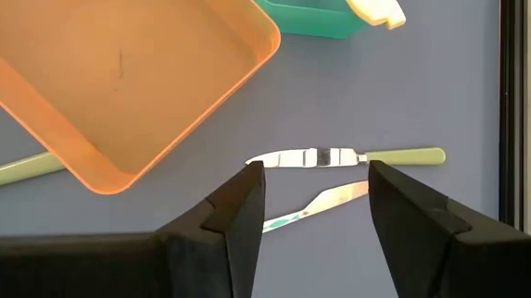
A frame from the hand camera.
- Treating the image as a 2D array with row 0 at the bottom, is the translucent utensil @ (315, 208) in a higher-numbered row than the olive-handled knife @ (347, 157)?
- no
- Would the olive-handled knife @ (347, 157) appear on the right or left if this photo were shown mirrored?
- left
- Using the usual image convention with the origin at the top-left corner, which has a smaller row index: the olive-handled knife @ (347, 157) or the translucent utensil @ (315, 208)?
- the olive-handled knife
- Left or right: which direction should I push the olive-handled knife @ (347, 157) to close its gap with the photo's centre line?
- left
